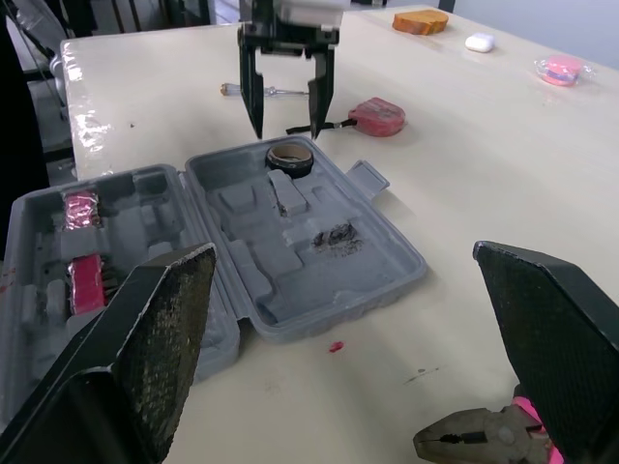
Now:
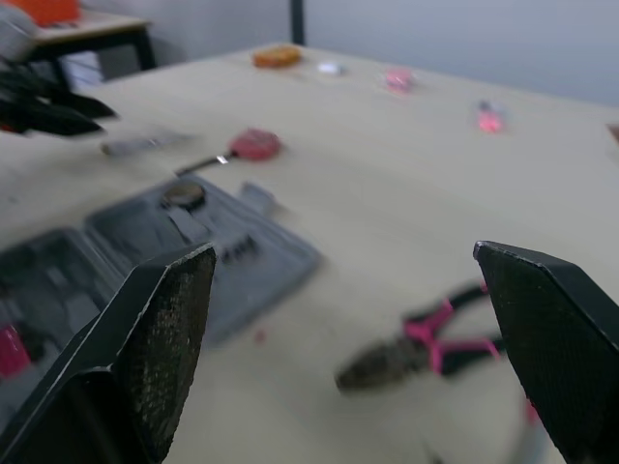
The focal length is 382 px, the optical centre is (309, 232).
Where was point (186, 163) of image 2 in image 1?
[300, 122]
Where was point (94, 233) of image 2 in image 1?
[192, 177]
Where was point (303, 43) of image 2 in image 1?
[453, 11]
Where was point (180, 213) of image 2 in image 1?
[281, 176]
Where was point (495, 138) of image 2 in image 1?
out of view
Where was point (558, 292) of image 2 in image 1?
on the gripper
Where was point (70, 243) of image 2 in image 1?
[168, 181]
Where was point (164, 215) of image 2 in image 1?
[265, 174]
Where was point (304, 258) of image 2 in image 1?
[408, 266]
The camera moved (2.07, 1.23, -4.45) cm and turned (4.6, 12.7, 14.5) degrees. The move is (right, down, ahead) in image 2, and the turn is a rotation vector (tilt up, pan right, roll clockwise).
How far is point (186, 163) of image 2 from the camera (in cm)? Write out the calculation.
Match in image 1: (300, 122)
Lens distortion: small
With the camera's turn undone = (300, 122) rotated by (-4.6, -12.7, -14.5) degrees = (191, 167)
Disparity in x = 191 - 186 = 5 px, too small to triangulate
Estimated depth ≈ 45.0 cm
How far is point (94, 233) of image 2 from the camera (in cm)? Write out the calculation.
Match in image 1: (192, 177)
Lens distortion: small
With the camera's turn undone = (192, 177) rotated by (-4.6, -12.7, -14.5) degrees = (85, 249)
Disparity in y = 249 - 233 = 16 px
Pixels from centre = 249 - 232 = 17 px
Depth = (focal length * move down - pixels from centre * move ahead) / disparity = (382 * 1.23 - 17 * (-4.45)) / 16 = (469.86 - (-75.65)) / 16 = 545.51 / 16 = 34.1 cm
